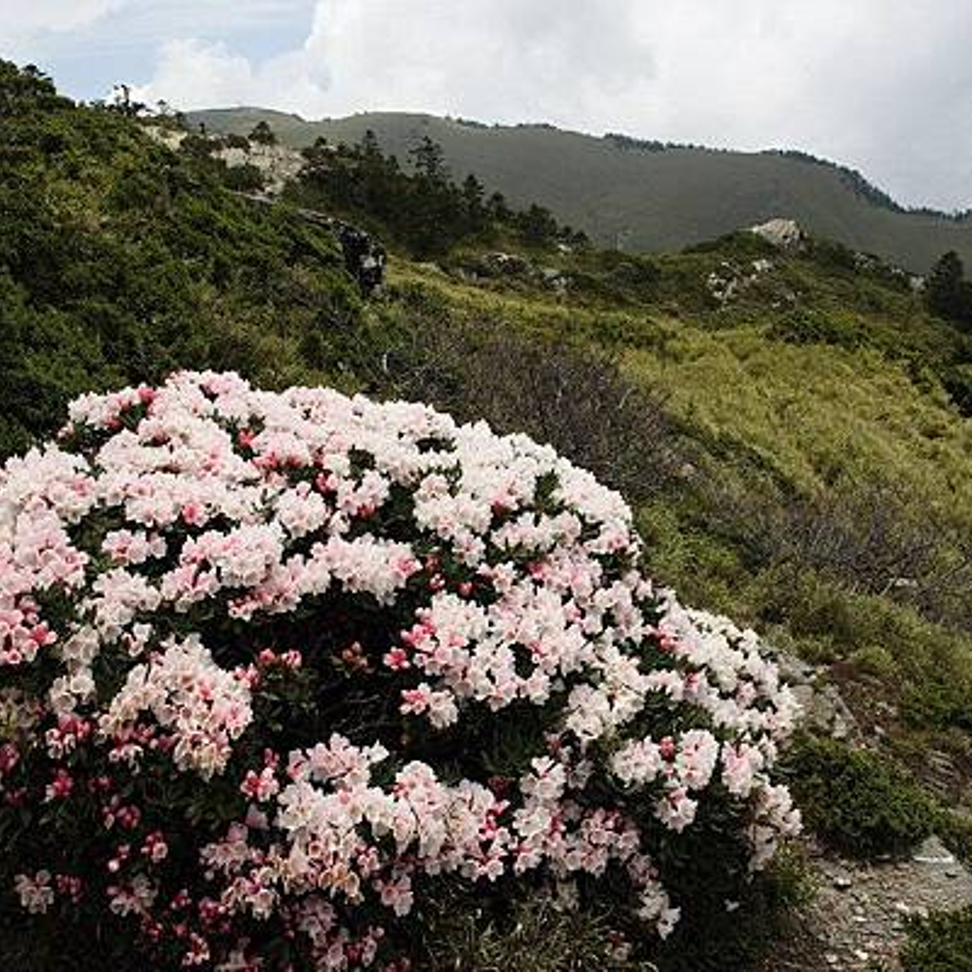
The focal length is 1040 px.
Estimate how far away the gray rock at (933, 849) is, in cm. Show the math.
Edges: (911, 858), (956, 858)
Physical size: about 27.1 cm
Size in pixels = 956 - 911 = 45 px
Distance from the camera = focal length * physical size / size in pixels = 1040 * 27.1 / 45 = 626.3 cm
